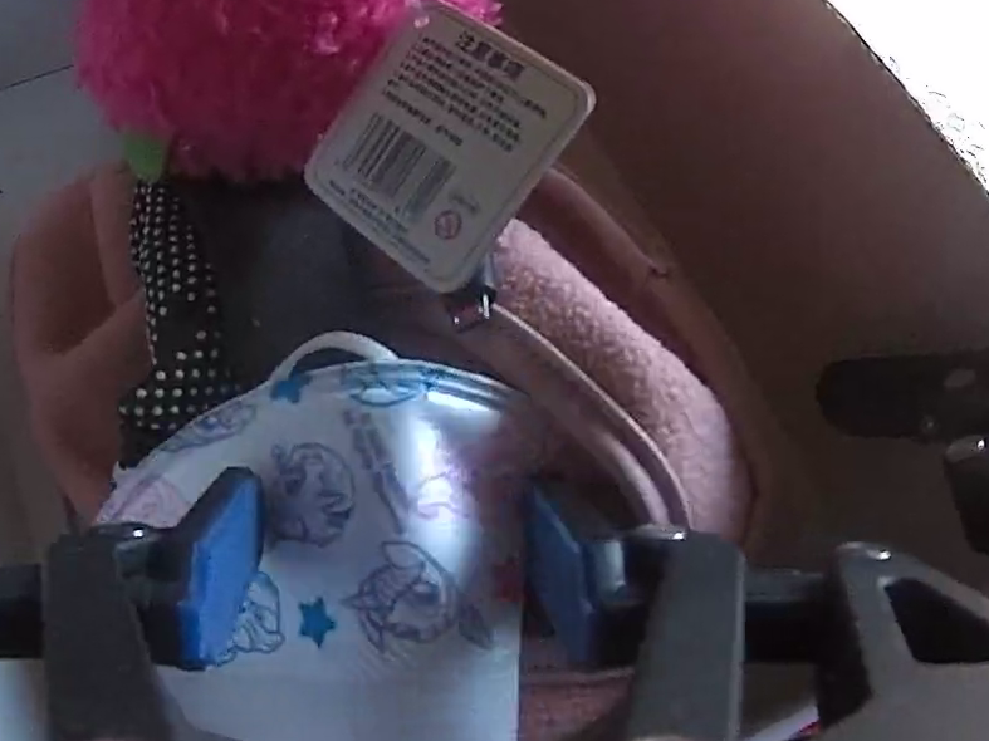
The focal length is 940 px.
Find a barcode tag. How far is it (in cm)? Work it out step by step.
Pixel: (451, 138)
Opposite edges: (374, 244), (515, 40)
Apparent size = sqrt((515 - 374)^2 + (244 - 40)^2) = 248 px
Actual size ≈ 4.5 cm
Distance = focal length * actual size / apparent size = 940 * 4.5 / 248 = 17.1 cm
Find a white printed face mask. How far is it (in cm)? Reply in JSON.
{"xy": [368, 548], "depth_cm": 14.3}
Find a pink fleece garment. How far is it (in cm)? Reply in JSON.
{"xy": [621, 344], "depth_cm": 15.7}
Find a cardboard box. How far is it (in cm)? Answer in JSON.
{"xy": [734, 68], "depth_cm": 21.2}
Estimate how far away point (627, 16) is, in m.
0.24
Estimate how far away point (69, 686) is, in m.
0.07
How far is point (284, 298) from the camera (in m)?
0.17
